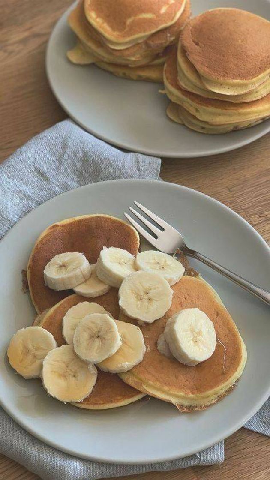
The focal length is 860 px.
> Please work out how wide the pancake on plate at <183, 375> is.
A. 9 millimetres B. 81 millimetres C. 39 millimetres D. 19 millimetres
B. 81 millimetres
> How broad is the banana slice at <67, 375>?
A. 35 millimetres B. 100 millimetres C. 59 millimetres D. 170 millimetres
A. 35 millimetres
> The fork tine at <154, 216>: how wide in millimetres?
4 millimetres
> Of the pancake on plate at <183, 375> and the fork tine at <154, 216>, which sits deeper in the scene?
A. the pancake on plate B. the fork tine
B. the fork tine
